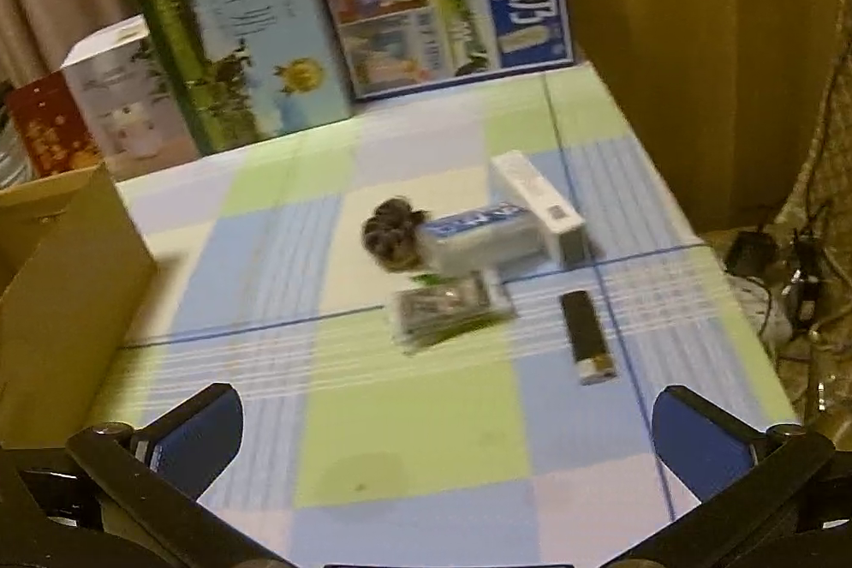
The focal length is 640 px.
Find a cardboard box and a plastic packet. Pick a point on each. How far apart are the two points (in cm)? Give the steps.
Cardboard box: at (14, 307), depth ≈ 40.0 cm
Plastic packet: at (432, 311), depth ≈ 46.8 cm
Gap in the image plane ≈ 31.3 cm
Depth gap = 46.8 − 40.0 = 6.8 cm
Distance = √(gap in the image plane² + depth gap²) = √(31.3² + 6.8²) = 32.0 cm
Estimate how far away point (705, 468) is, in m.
0.103
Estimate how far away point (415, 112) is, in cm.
75.8
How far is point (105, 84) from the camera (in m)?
0.709
